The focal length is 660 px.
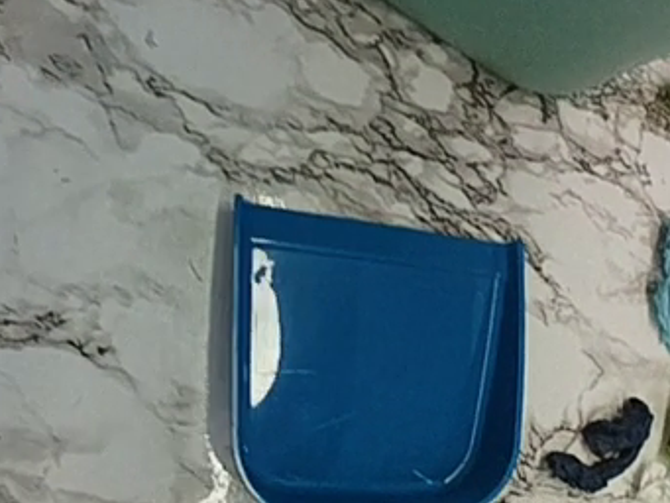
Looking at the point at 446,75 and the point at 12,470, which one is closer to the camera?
the point at 12,470

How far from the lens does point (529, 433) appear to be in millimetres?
278

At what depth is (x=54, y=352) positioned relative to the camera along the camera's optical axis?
0.711 ft

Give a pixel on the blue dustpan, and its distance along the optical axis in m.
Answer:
(378,364), 0.254 m

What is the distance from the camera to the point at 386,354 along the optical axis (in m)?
0.256

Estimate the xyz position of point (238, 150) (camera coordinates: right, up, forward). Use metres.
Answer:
(-0.037, 0.039, 0.250)

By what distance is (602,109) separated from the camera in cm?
32.0

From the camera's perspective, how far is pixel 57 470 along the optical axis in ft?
0.694

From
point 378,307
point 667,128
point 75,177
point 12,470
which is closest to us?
point 12,470

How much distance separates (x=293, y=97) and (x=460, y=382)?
0.439 ft

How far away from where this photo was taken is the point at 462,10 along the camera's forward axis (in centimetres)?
25.5

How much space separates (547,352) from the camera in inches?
11.28

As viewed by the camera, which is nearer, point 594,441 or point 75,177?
point 75,177

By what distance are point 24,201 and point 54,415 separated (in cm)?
7.8

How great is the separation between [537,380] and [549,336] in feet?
0.066

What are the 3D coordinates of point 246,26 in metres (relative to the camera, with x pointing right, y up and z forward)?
(-0.035, 0.092, 0.258)

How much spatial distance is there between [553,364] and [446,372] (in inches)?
2.28

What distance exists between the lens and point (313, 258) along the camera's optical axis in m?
0.250
